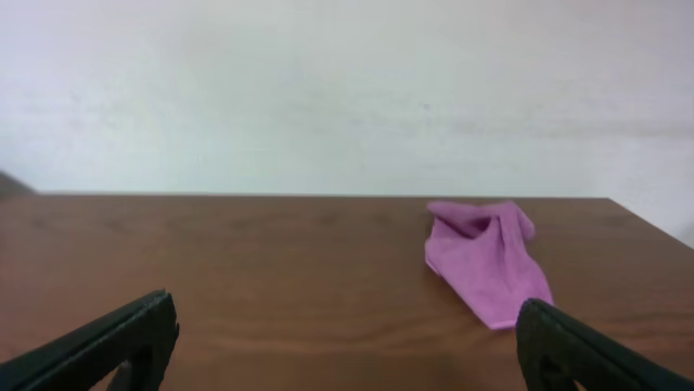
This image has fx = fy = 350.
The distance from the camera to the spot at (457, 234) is 51.1 cm.
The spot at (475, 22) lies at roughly 55.7 cm from the camera.
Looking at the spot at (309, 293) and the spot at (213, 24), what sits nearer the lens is the spot at (309, 293).
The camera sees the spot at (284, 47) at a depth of 57.1 cm.
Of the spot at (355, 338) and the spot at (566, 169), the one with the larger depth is the spot at (566, 169).
